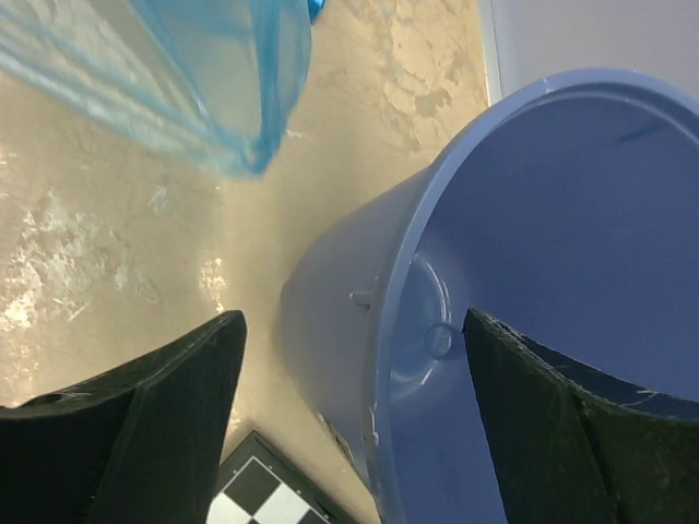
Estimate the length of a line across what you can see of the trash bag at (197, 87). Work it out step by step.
Actual size ≈ 21.4 cm
Opposite edges: (38, 87), (303, 87)
Size in pixels = 303 - 38 = 265 px
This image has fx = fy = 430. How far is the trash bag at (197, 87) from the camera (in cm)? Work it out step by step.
Distance = focal length · actual size / size in pixels = 430 · 21.4 / 265 = 34.7 cm
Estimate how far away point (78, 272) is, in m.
0.34
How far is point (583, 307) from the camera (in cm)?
27.2
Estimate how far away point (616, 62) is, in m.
0.39
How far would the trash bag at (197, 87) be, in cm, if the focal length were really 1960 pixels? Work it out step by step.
Distance = focal length · actual size / size in pixels = 1960 · 21.4 / 265 = 158.3 cm
